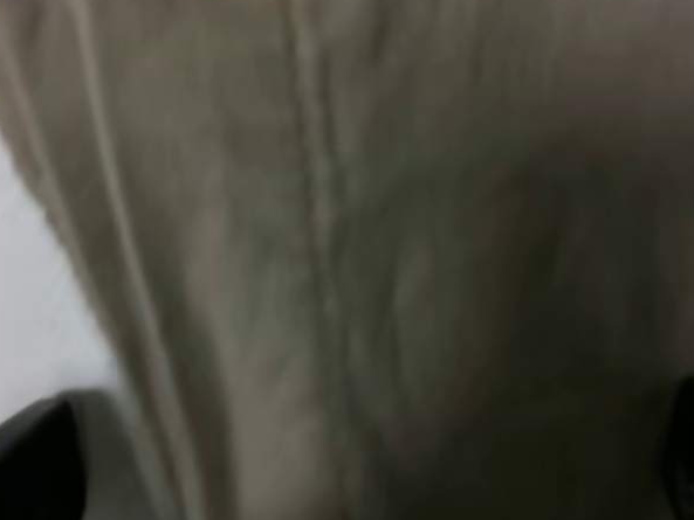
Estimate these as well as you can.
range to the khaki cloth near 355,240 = 11 centimetres
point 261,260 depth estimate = 11 centimetres
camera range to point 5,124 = 11 centimetres
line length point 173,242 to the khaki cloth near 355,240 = 3 centimetres
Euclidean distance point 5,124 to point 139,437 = 5 centimetres
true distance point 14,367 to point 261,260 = 4 centimetres
